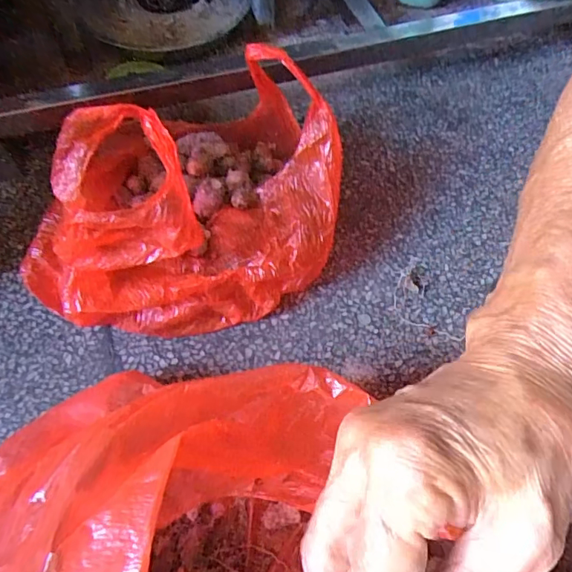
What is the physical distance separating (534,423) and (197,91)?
1.370 feet

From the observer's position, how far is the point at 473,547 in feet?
0.51

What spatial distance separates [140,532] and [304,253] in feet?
0.77

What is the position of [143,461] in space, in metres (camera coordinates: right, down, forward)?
(-0.065, 0.080, 0.220)

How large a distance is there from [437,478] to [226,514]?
228 millimetres

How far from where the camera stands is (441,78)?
1.848 ft

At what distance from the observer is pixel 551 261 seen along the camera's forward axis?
0.634ft

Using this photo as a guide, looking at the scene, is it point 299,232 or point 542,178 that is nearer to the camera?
point 542,178

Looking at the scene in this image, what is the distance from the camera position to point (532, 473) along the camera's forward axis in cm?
14.8

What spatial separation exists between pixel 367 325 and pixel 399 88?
0.30 meters

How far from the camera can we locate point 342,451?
0.553 ft

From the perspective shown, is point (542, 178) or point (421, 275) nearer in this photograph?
point (542, 178)

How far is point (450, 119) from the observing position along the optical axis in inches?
20.89

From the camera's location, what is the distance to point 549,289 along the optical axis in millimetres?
187

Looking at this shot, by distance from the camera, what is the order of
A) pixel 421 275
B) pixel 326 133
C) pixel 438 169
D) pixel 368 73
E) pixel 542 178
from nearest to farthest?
pixel 542 178, pixel 326 133, pixel 421 275, pixel 438 169, pixel 368 73

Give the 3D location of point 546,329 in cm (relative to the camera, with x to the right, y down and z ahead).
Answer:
(9.7, 1.6, 17.8)

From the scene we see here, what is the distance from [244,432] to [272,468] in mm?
42

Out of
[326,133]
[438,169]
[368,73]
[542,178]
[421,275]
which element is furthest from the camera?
[368,73]

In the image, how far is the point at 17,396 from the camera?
363mm

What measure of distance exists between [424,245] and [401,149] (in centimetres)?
12.1

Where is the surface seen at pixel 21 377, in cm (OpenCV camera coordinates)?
(-20.4, 7.0, 37.0)

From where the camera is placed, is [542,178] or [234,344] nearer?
[542,178]

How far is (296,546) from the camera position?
0.32 meters
